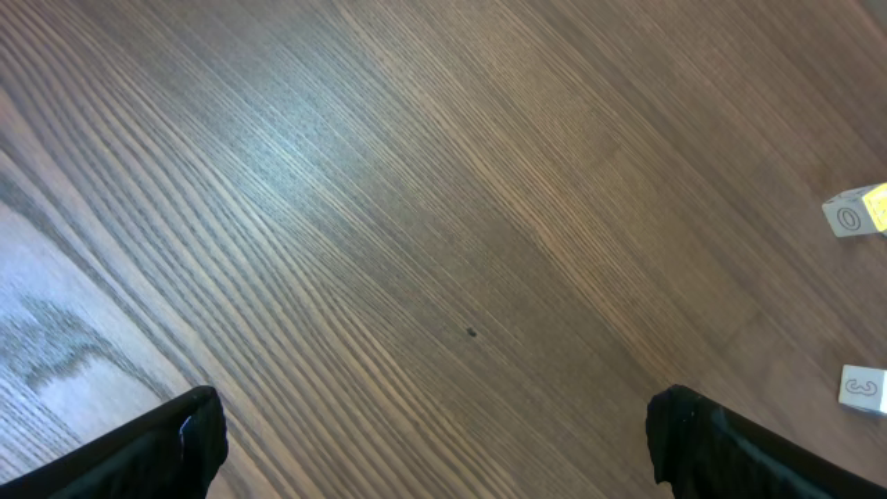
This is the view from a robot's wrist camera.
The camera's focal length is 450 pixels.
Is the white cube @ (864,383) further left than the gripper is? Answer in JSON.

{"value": false}

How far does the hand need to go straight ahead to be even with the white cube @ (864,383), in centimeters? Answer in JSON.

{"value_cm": 18.5}

